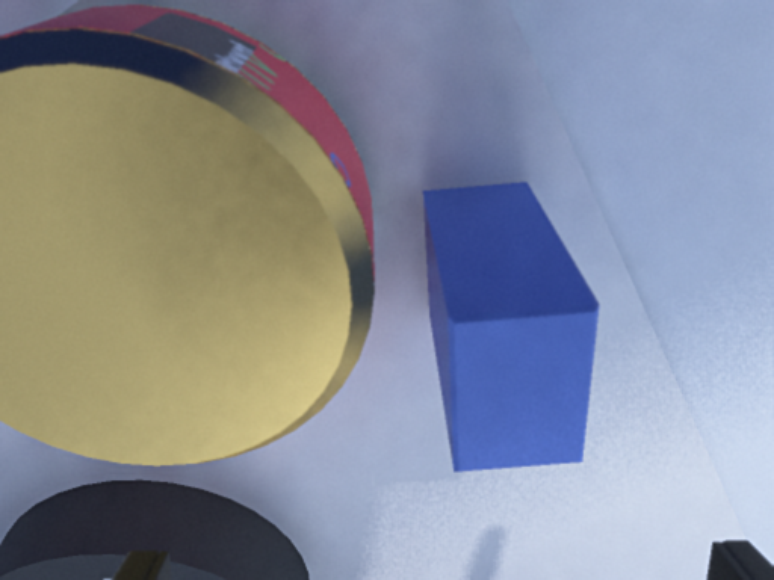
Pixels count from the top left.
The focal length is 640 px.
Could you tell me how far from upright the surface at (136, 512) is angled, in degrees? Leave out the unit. 0
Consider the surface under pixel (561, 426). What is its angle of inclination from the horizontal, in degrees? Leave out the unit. 0
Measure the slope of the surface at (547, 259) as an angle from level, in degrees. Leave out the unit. 90
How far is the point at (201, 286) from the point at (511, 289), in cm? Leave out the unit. 5.1
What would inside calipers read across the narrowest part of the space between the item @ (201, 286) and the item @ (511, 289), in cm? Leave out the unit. 1.1
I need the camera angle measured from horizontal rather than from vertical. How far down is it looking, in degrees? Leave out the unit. 59
